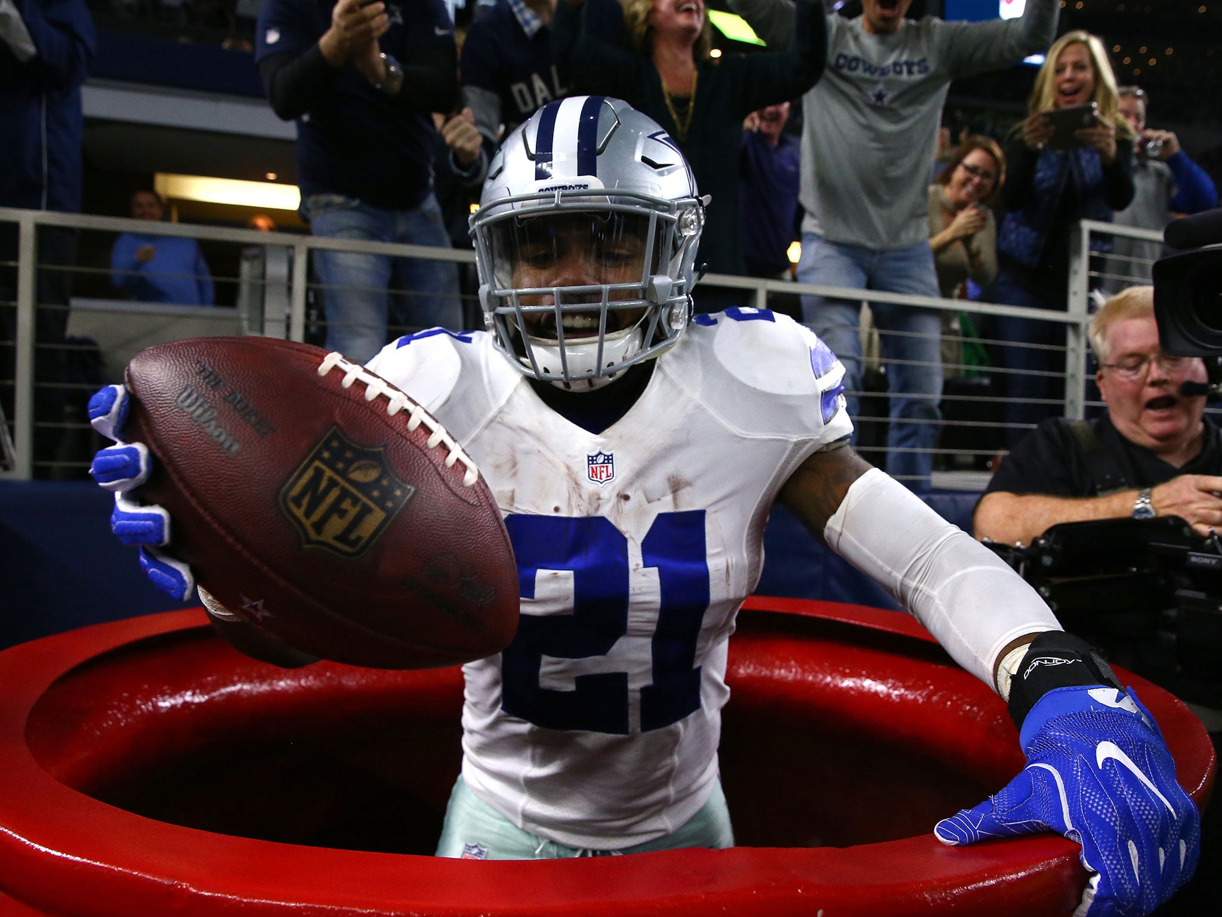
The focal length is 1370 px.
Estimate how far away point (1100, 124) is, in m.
2.529
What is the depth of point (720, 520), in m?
1.191
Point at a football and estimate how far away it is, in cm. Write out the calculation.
Position in the image: (323, 502)
Edges: (132, 363), (506, 642)
Apparent size = sqrt((506 - 132)^2 + (642 - 363)^2) = 467 px
Real size: about 32.0 cm
Distance = focal length * real size / apparent size = 1370 * 32.0 / 467 = 93.9 cm
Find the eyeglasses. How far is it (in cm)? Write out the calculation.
Position in the image: (1144, 362)
Edges: (1104, 367), (1191, 360)
Apparent size = sqrt((1191 - 1104)^2 + (367 - 360)^2) = 87 px
Real size: about 12.0 cm
Distance = focal length * real size / apparent size = 1370 * 12.0 / 87 = 189.0 cm
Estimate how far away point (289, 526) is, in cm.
91.3
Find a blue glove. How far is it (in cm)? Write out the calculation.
Position in the image: (129, 478)
Edges: (96, 393), (180, 600)
Apparent size = sqrt((180 - 96)^2 + (600 - 393)^2) = 223 px
Real size: about 15.4 cm
Distance = focal length * real size / apparent size = 1370 * 15.4 / 223 = 94.6 cm
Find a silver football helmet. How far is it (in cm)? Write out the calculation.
Position in the image: (586, 242)
Edges: (573, 387), (598, 95)
Apparent size = sqrt((598 - 573)^2 + (387 - 95)^2) = 293 px
Real size: about 26.0 cm
Distance = focal length * real size / apparent size = 1370 * 26.0 / 293 = 121.6 cm
